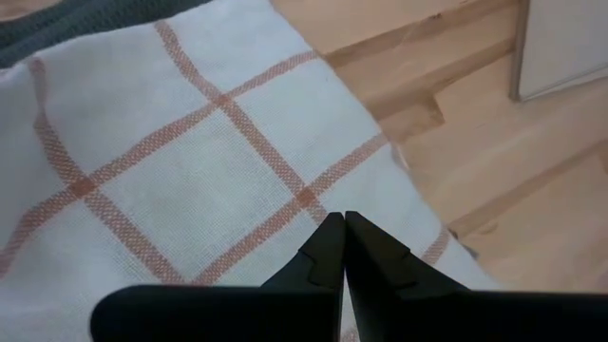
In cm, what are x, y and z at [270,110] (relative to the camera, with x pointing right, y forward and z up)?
(-1.7, 14.8, 3.0)

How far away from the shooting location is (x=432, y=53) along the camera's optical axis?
0.25 m

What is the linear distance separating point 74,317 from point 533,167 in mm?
325

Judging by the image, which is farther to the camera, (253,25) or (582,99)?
(582,99)

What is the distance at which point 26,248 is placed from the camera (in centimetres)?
11.4

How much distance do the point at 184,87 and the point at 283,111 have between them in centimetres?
4.7

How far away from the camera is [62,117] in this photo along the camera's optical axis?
125 millimetres

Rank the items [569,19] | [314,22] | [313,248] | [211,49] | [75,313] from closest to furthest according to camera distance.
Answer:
1. [313,248]
2. [75,313]
3. [211,49]
4. [314,22]
5. [569,19]

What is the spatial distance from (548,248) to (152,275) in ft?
0.98

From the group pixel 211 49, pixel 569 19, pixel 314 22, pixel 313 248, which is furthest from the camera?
pixel 569 19

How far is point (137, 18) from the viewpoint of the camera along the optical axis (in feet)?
0.54

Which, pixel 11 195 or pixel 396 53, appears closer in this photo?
pixel 11 195

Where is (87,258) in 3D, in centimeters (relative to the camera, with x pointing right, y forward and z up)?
(-8.4, 11.7, -3.3)

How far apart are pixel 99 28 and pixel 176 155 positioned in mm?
91

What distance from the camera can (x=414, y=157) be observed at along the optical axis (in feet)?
0.78

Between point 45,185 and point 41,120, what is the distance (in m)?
0.03

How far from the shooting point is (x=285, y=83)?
0.500ft

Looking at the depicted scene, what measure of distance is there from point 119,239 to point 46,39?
12.1 centimetres

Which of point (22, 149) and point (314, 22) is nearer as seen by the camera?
point (22, 149)

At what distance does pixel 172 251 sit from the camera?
0.13 m

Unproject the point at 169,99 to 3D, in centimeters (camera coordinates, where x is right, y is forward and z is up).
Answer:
(-6.2, 13.8, 3.4)

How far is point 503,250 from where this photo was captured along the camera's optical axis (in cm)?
24.7

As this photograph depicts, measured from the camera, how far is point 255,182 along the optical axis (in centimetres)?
14.1
